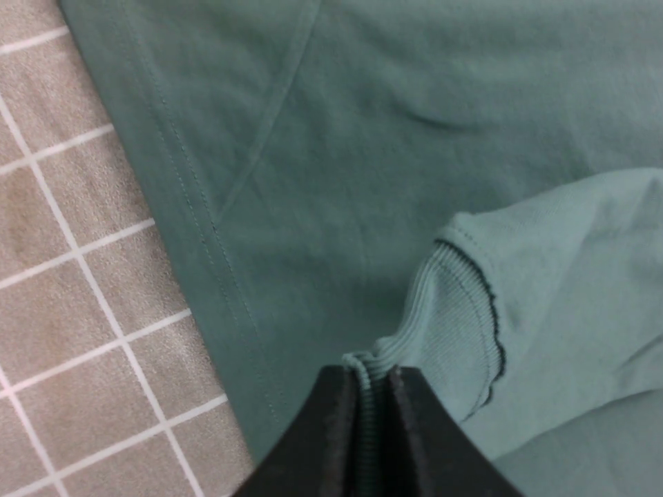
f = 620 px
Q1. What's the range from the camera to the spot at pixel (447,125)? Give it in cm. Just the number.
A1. 26.8

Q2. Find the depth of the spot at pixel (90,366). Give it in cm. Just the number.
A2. 25.9

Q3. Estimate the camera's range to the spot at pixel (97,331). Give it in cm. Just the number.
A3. 25.9

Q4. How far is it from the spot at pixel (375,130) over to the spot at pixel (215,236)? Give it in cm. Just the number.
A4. 8.1

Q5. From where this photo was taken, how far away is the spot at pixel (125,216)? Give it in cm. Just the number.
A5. 25.6

